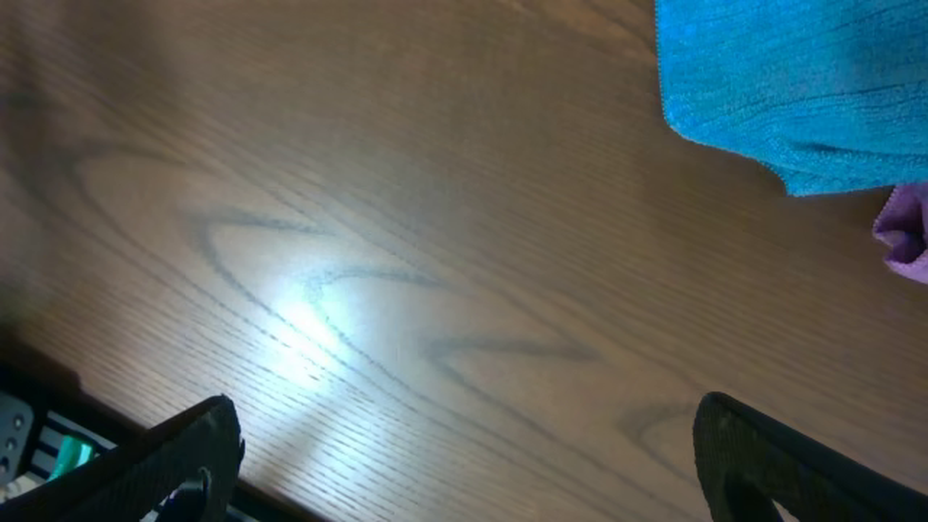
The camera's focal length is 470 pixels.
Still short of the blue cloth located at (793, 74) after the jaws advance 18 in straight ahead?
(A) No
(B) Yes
A
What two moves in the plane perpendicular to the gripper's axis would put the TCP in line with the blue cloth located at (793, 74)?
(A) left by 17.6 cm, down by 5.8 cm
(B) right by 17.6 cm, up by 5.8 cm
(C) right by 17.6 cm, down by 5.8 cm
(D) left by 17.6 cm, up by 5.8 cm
B
